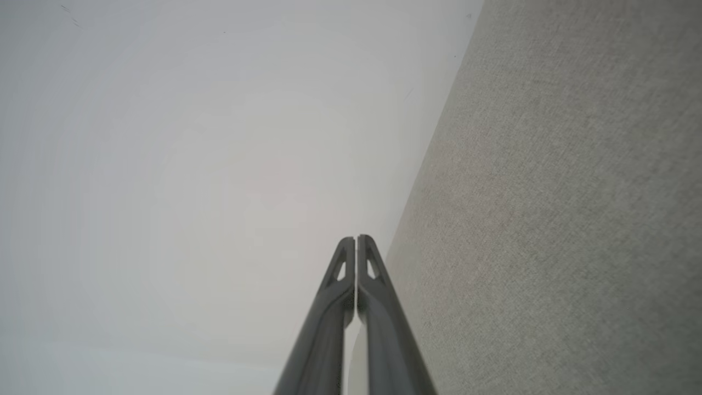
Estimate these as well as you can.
Query: In this picture, how far from the camera is the surface at 629,29, in millimetres?
Result: 127 millimeters.
Query: Compared with the surface at 522,375, is the surface at 581,319 farther from the camera?
Result: No.
Query: Which of the two, the surface at 449,327 or the surface at 543,202, is further from the camera?
Result: The surface at 449,327.
